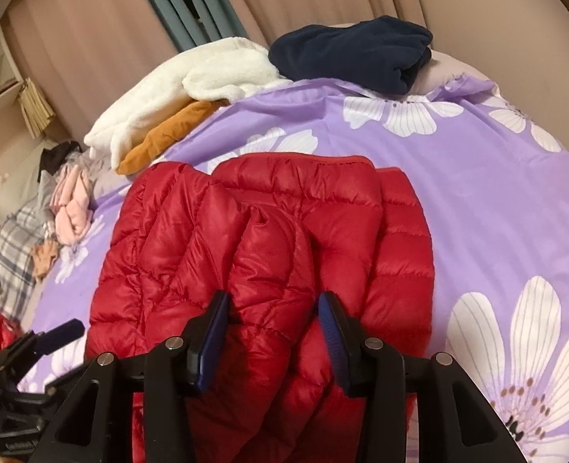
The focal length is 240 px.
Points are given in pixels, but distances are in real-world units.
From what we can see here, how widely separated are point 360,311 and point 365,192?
77mm

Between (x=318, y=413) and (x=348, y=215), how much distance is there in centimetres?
11.7

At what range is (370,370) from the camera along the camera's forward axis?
2.58 inches

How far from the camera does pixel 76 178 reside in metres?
0.590

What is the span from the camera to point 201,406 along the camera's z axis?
80 mm

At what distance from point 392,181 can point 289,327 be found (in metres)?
0.145

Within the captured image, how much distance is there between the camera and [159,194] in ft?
0.479

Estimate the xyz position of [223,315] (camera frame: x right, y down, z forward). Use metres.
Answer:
(-0.026, 0.036, 0.099)

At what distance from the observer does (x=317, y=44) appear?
1.215ft

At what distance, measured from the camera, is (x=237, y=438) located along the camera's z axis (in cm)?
7.6

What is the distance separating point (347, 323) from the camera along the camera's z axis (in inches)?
3.50

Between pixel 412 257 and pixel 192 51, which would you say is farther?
pixel 192 51

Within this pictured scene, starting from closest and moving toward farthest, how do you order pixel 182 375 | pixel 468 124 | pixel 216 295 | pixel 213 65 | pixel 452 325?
pixel 182 375 → pixel 216 295 → pixel 452 325 → pixel 468 124 → pixel 213 65

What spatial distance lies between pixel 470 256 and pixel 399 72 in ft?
0.998

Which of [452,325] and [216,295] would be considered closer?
[216,295]

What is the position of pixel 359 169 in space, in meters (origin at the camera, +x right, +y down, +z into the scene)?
(0.055, -0.045, 0.167)

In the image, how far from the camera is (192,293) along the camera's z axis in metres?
0.121

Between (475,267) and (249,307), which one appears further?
(475,267)

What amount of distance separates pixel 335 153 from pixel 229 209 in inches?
9.85

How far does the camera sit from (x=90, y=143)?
0.494 meters

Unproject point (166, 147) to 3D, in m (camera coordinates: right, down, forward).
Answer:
(-0.273, -0.197, 0.498)

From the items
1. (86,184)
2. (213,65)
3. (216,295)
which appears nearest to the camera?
(216,295)

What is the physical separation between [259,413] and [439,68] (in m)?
0.569
